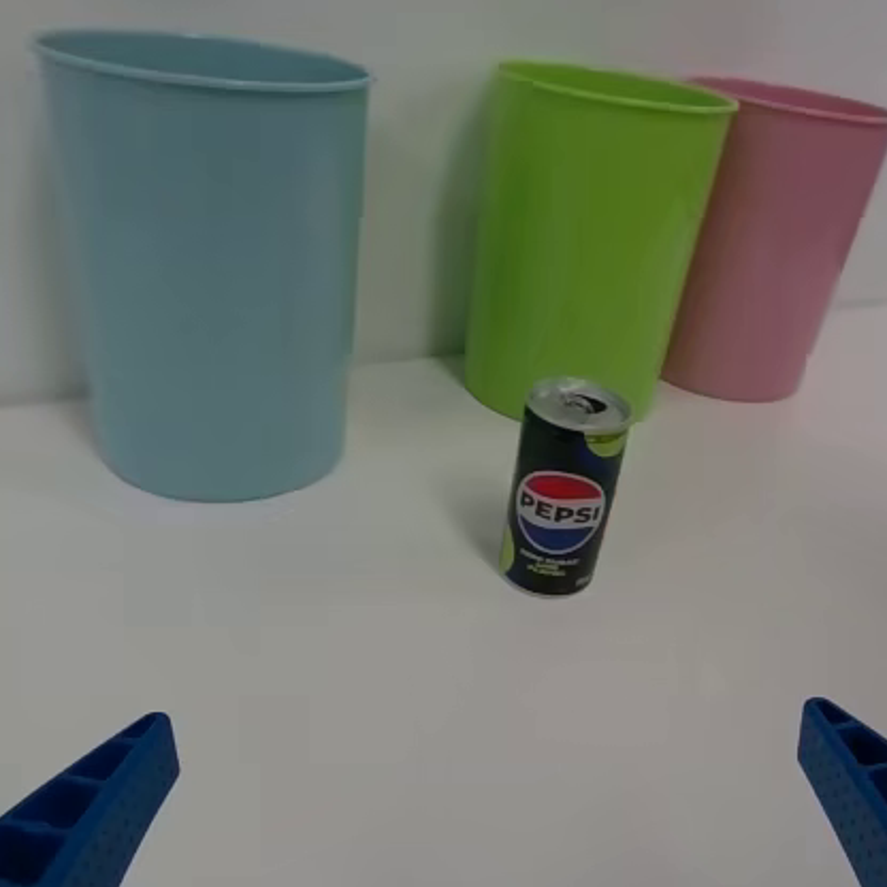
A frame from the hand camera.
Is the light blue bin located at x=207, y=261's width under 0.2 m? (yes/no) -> Yes.
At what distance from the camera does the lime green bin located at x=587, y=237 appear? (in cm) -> I'd say 53.2 cm.
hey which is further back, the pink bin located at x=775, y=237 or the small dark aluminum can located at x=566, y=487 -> Farther: the pink bin
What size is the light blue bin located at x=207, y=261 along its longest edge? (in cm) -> close to 26.8 cm
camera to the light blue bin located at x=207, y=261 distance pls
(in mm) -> Looks like 405 mm.
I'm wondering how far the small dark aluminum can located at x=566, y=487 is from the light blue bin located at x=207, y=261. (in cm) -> Estimated: 20.5 cm.
